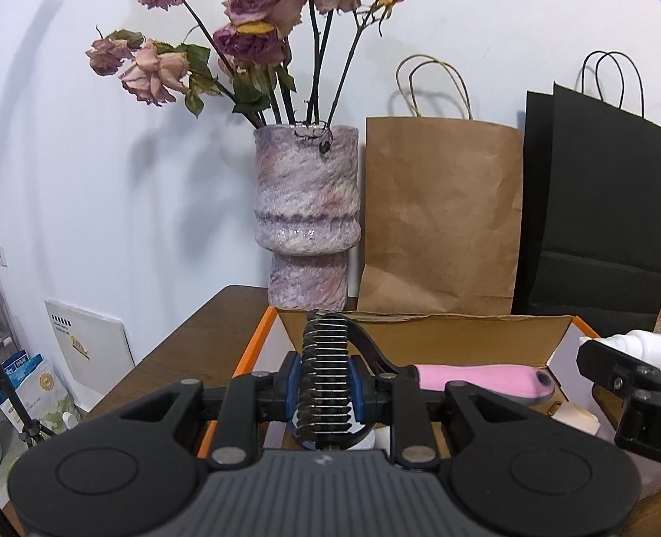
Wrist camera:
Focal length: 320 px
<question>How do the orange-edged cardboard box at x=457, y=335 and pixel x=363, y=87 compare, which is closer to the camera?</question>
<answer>The orange-edged cardboard box at x=457, y=335</answer>
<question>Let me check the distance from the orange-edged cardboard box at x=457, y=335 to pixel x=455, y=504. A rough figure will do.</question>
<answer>28cm</answer>
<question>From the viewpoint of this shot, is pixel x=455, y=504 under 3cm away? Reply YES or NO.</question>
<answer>NO</answer>
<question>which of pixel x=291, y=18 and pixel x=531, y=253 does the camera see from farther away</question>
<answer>Pixel x=531, y=253</answer>
